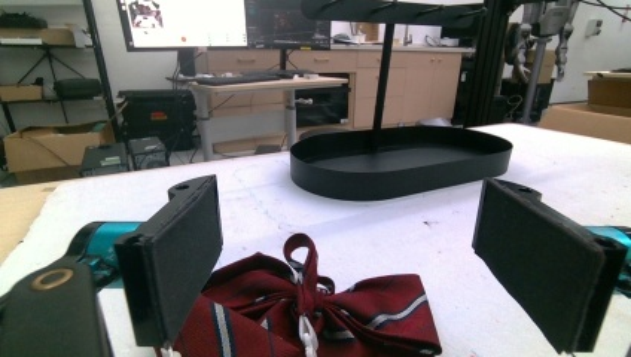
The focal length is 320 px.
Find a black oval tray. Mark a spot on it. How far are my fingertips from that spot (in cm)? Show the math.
Where the fingertips would meet: at (345, 196), depth ≈ 11.2 cm
Black oval tray: at (402, 159), depth ≈ 43.6 cm
Ahead = object depth − fingertip depth = 43.6 − 11.2 = 32.4 cm
Right of the fingertips ≈ 10.9 cm
Down from the fingertips ≈ -3.1 cm
Straight-line distance = √(ahead² + right² + down²) = √(32.4² + 10.9² + (-3.1)²) = 34.3 cm
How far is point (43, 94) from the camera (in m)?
2.308
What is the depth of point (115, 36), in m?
2.572
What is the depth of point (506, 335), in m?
0.162
